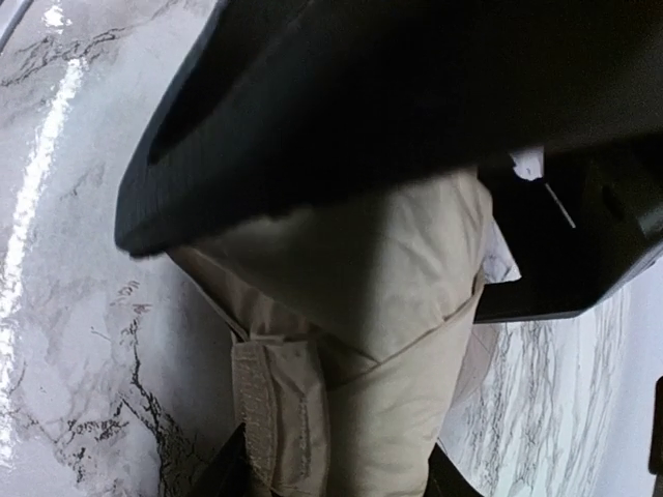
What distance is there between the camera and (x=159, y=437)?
3.43 inches

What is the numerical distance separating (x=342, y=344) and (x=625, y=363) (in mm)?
578

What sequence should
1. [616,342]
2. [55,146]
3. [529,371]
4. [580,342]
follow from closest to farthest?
[55,146]
[529,371]
[580,342]
[616,342]

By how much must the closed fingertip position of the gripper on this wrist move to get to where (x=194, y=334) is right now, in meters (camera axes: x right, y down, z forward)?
(-0.038, -0.027, 0.002)

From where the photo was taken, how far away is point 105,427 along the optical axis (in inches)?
3.12

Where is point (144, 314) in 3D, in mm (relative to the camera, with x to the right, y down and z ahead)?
(-49, 18, 89)

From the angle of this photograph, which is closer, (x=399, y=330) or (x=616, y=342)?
(x=399, y=330)

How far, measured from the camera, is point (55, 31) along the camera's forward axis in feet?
0.241

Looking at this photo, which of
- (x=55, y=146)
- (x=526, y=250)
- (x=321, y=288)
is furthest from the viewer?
(x=526, y=250)

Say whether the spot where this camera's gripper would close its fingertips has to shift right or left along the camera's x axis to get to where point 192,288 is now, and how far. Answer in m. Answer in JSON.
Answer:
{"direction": "left", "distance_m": 0.038}

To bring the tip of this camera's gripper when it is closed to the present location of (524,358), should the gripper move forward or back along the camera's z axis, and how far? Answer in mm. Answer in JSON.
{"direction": "forward", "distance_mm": 97}

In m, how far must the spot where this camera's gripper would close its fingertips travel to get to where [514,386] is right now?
0.150

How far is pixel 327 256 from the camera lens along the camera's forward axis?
0.053 m

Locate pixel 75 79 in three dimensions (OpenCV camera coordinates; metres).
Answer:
(-0.072, -0.049, 0.078)

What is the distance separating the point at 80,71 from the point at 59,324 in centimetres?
7.2

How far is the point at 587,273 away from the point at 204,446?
12.7 centimetres

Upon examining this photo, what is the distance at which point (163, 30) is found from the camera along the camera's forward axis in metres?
0.092

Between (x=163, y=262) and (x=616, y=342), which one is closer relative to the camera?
(x=163, y=262)

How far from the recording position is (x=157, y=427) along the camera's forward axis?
87 millimetres

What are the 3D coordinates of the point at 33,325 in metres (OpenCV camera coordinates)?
(-0.077, 0.021, 0.072)

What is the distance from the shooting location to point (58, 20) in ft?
0.241

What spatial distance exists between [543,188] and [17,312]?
16.0 cm

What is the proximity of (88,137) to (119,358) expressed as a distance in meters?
0.062

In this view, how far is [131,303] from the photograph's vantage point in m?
0.087

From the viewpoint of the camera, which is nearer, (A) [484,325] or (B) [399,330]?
(B) [399,330]

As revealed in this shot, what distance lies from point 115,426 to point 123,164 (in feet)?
0.243

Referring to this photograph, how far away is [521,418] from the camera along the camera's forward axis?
19.2 cm
